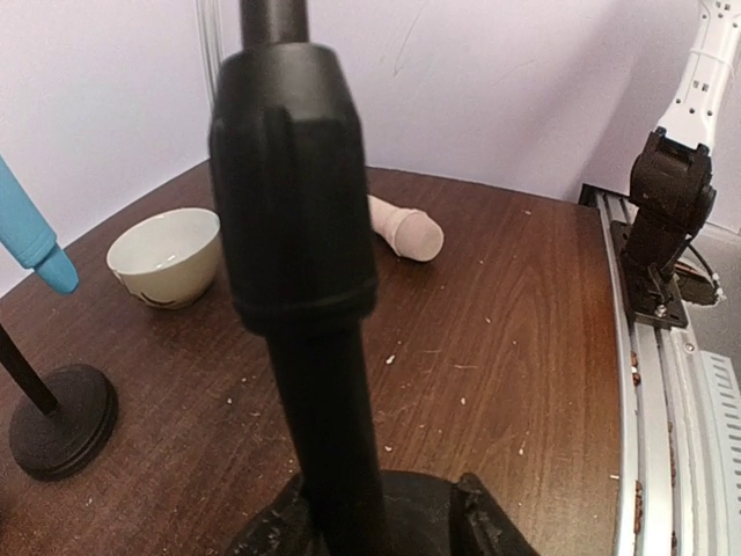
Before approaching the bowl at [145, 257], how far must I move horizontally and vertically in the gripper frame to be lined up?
It's 245mm left and 28mm down.
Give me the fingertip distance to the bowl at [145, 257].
Close to 364mm.
